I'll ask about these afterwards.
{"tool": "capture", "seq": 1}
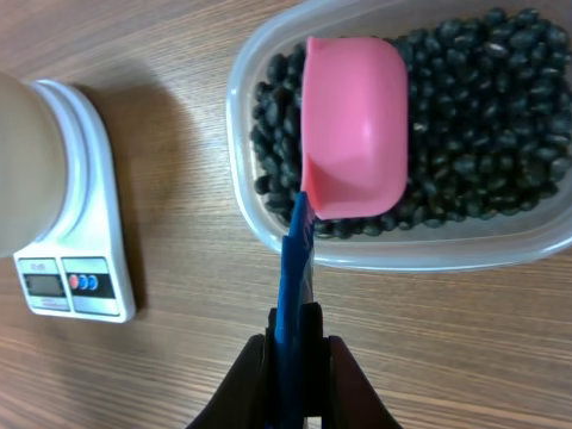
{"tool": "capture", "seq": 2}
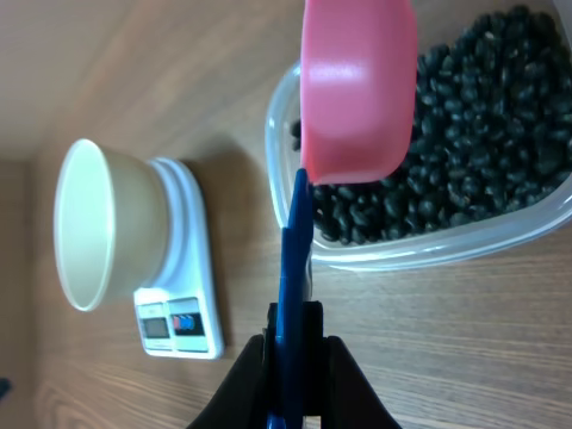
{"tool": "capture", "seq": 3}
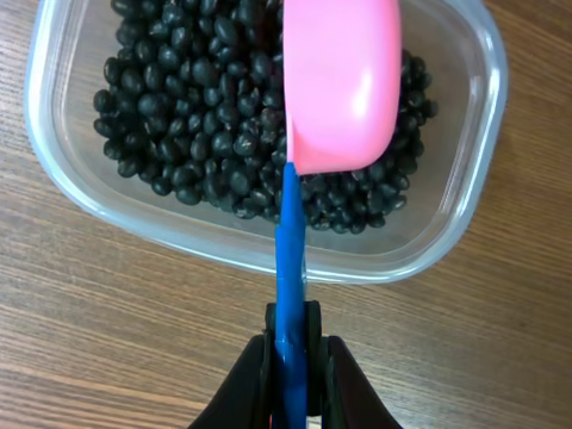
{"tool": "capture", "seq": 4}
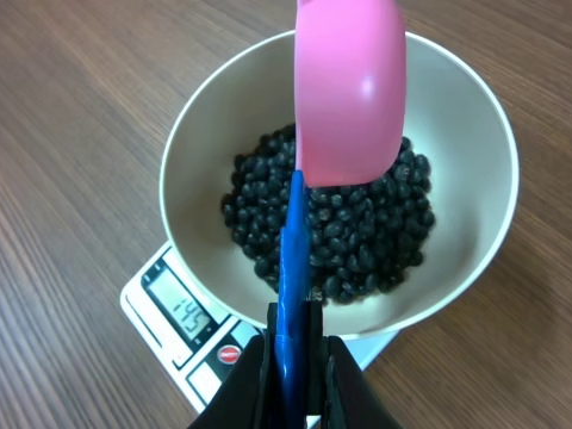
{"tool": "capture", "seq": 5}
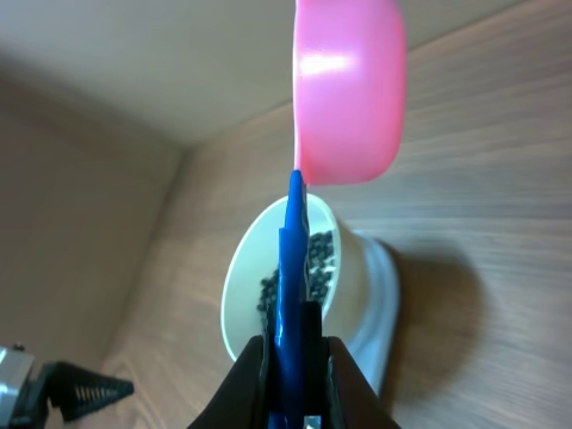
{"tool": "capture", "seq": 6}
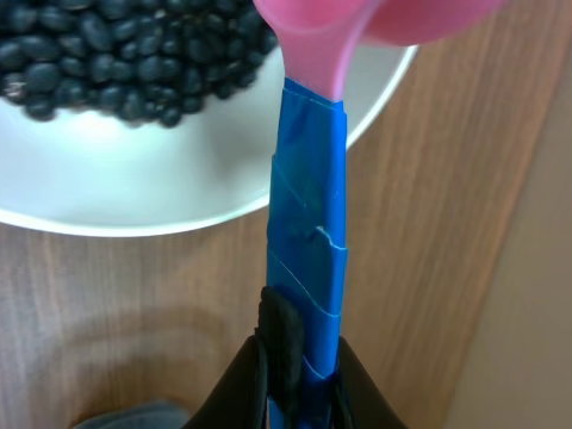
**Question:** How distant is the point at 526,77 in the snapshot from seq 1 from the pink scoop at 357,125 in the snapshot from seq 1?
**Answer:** The direct distance between the pink scoop at 357,125 in the snapshot from seq 1 and the point at 526,77 in the snapshot from seq 1 works out to 0.081 metres.

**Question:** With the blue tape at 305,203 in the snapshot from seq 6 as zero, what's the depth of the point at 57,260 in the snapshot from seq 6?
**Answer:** Relative to the camera, the point at 57,260 in the snapshot from seq 6 is deeper than the blue tape at 305,203 in the snapshot from seq 6 by 0.125 metres.

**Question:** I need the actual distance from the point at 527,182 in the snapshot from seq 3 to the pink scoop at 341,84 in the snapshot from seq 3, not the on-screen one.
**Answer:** The point at 527,182 in the snapshot from seq 3 and the pink scoop at 341,84 in the snapshot from seq 3 sit about 0.171 metres from each other.

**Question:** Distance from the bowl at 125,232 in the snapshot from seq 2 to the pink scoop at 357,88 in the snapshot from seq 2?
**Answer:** Measured point to point, the pink scoop at 357,88 in the snapshot from seq 2 and the bowl at 125,232 in the snapshot from seq 2 are 0.275 metres apart.

